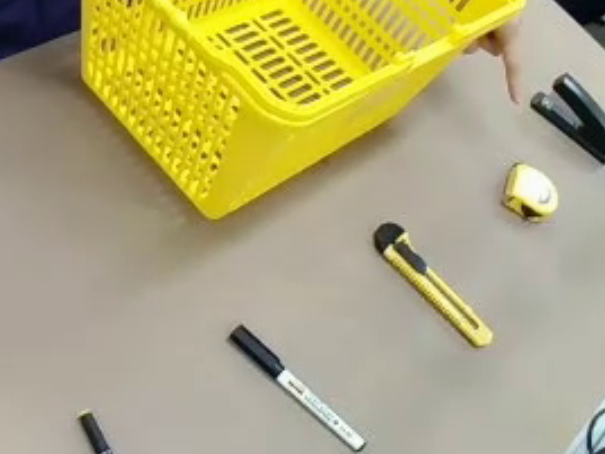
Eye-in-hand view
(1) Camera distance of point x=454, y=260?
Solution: I'd estimate 78.0 cm.
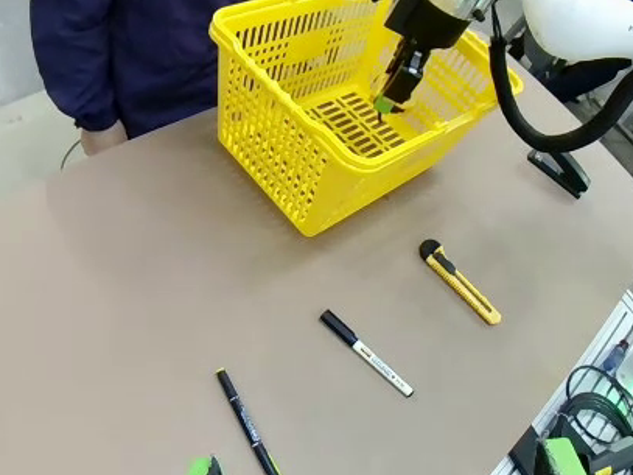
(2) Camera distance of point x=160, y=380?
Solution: I'd estimate 53.9 cm.
